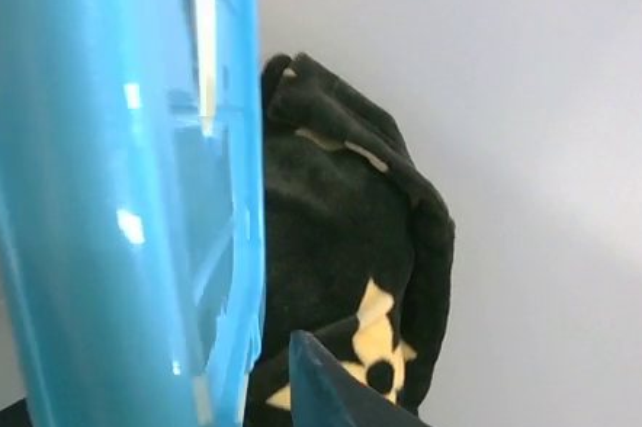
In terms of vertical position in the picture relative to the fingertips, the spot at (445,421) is further down.
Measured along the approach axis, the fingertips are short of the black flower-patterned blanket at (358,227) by 21 cm.
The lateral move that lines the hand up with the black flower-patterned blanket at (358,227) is 9 cm to the right.
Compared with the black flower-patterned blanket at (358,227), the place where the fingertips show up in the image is lower.
